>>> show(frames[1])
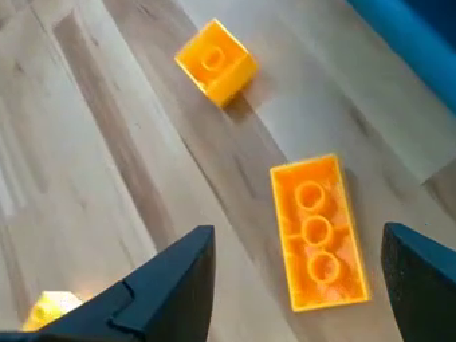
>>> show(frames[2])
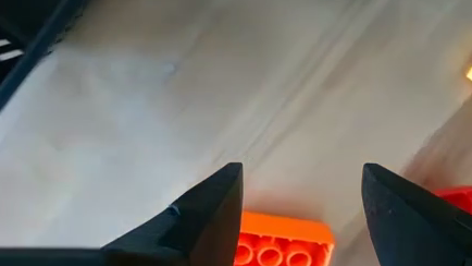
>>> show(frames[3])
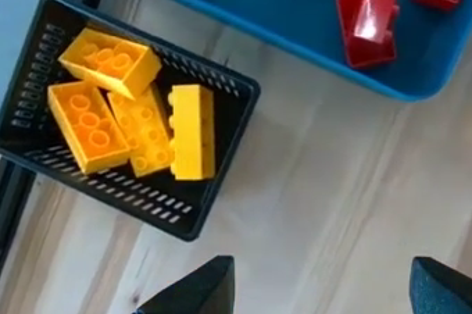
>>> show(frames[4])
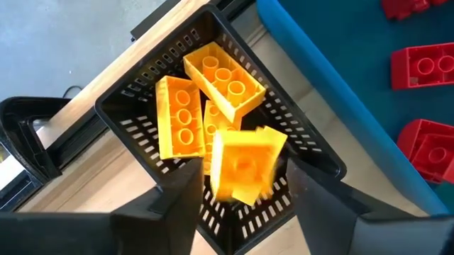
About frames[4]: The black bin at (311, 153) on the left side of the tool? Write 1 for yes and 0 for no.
0
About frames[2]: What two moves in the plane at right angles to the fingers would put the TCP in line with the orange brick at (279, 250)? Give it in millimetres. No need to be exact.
left 8, down 75
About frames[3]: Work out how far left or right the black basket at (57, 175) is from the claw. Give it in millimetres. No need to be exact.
left 165
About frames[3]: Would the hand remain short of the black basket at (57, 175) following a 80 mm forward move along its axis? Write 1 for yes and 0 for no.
1
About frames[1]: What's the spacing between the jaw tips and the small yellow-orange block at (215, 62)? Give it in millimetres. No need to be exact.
156
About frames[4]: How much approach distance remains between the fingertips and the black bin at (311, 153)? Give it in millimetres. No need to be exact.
70
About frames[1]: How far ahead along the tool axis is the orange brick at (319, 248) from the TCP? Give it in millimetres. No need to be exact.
70
